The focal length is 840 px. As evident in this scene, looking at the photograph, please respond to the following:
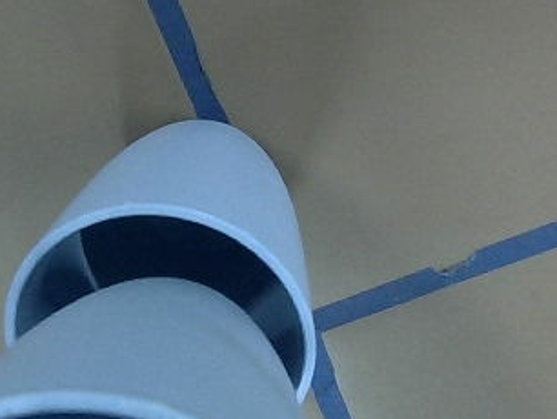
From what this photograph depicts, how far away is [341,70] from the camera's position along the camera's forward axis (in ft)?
0.966

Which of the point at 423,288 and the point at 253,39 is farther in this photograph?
the point at 423,288

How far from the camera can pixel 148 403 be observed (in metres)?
0.127

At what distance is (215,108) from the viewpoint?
30.0 cm

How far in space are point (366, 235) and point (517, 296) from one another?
0.062 m

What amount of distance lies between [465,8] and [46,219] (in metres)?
0.169

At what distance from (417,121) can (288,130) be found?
0.046 metres

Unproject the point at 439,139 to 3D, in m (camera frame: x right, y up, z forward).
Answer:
(0.057, 0.025, 0.300)

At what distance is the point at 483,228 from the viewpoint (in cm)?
30.9

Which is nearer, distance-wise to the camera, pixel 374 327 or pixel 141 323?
pixel 141 323

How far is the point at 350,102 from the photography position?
298 millimetres

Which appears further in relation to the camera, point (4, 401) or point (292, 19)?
point (292, 19)

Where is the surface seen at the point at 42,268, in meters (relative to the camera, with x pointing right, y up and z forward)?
(-0.062, -0.016, 0.220)

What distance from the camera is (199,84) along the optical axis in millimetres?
298

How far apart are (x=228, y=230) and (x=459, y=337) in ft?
0.488

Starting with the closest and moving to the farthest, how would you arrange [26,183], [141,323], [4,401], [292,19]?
[4,401], [141,323], [292,19], [26,183]

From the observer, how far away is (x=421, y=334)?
32.2 cm

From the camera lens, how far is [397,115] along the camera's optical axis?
0.979 feet

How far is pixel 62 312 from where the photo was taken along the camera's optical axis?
174mm

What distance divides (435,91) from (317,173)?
0.051m

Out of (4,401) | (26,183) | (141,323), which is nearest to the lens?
(4,401)

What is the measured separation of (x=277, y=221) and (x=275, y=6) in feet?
0.289

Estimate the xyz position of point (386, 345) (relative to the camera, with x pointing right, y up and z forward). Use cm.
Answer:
(4.2, -5.2, 32.4)
